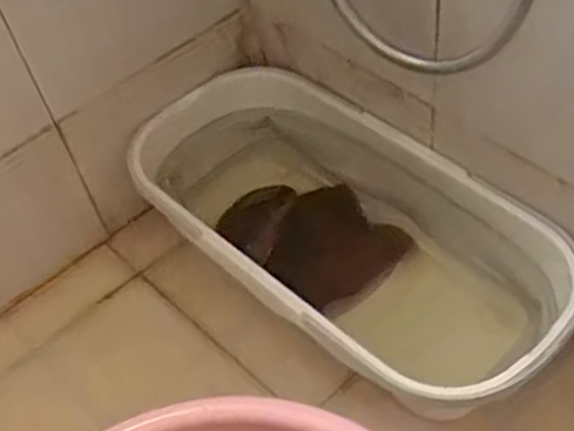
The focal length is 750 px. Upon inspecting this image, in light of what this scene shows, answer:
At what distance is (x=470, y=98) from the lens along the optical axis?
0.744 metres

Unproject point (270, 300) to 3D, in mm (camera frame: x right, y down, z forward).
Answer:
(-16, 86, 753)

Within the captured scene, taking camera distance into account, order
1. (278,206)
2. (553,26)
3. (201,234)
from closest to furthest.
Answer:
(553,26)
(201,234)
(278,206)

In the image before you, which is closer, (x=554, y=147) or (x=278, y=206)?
(x=554, y=147)

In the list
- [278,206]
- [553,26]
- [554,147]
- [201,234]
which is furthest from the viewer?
[278,206]

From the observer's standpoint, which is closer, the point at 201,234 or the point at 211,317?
the point at 201,234

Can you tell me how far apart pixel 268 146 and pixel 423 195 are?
8.64 inches

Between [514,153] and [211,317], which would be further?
[211,317]

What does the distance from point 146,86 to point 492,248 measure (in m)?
0.457

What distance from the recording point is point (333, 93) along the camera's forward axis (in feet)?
2.941

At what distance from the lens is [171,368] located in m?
0.861

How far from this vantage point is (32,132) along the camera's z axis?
0.845 meters

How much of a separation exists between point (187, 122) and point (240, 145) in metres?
0.071

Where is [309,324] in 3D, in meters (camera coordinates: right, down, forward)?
(0.022, 0.105, 0.711)

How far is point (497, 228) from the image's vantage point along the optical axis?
2.618 ft

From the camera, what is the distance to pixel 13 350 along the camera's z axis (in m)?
0.902

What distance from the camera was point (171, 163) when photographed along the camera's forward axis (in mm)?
968

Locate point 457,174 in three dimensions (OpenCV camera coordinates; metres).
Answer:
(0.185, -0.044, 0.813)

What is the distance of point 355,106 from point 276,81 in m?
0.107

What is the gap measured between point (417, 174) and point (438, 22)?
0.194 metres

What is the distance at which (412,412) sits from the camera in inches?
30.42

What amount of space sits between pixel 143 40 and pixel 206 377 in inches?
15.69

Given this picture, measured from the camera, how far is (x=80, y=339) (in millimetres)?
907
